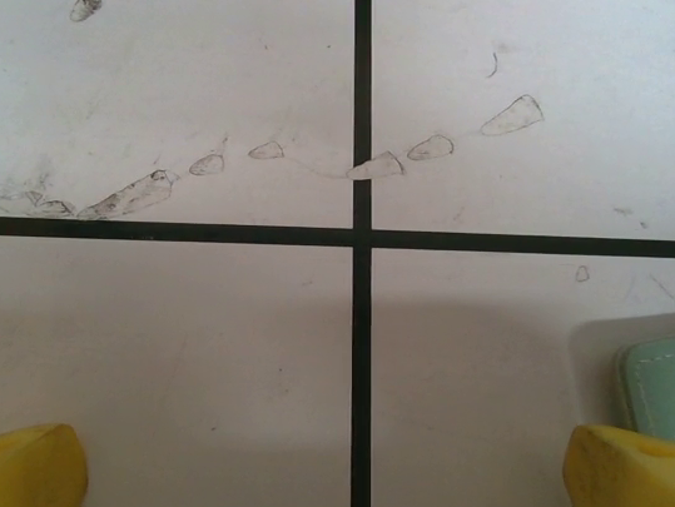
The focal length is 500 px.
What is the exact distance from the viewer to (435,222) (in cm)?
10.8

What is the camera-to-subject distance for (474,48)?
0.117 meters

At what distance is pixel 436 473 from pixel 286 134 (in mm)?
77

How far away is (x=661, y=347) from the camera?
100 millimetres

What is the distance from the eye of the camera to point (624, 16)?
0.405 feet

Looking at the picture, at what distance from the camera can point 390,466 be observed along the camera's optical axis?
0.096 metres

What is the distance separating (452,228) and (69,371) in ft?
0.274

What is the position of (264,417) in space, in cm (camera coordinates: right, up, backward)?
(-1.4, -3.2, -9.6)

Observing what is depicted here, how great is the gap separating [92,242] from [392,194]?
0.064 m

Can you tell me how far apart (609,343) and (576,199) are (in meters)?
0.032

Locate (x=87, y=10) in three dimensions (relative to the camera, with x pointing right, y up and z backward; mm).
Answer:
(-56, 55, -110)

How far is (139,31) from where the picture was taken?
110 millimetres

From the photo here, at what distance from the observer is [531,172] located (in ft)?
0.369

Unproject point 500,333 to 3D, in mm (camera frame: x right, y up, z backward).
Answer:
(34, -17, -104)

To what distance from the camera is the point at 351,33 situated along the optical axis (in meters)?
0.115

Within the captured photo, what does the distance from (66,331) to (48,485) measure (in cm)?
2.9

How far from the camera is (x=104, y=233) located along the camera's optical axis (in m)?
0.100

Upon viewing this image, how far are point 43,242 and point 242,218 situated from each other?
0.041 m
